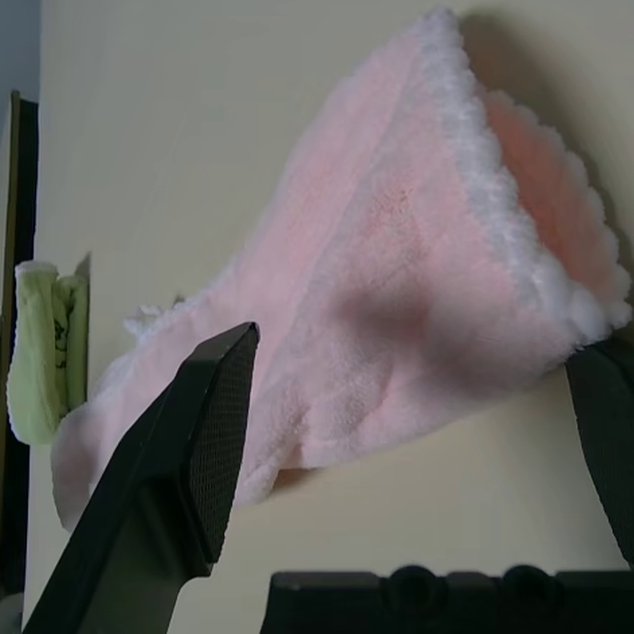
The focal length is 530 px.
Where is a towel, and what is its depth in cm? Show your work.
Pixel: (46, 379)
Edges: (13, 352), (84, 354)
Size in the image = sqrt((84 - 13)**2 + (354 - 352)**2) = 71 px
Physical size ~ 6.4 cm
Depth = focal length * physical size / size in the image = 530 * 6.4 / 71 = 47.8 cm
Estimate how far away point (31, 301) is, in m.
0.479
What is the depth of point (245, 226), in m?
0.274
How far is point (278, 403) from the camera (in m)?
0.178
